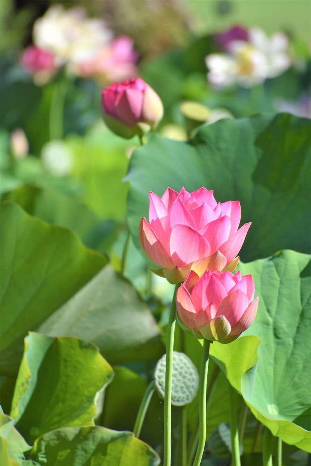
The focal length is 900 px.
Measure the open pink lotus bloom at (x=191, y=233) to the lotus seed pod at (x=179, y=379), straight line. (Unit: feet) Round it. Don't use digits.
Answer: One foot
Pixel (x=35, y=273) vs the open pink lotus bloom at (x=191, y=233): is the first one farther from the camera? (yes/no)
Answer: Yes
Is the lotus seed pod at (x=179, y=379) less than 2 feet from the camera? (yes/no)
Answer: No
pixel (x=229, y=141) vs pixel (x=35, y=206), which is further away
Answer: Pixel (x=35, y=206)
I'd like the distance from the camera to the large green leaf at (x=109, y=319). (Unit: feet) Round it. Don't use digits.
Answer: Five feet
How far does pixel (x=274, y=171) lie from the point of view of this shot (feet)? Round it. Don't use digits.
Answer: Six feet
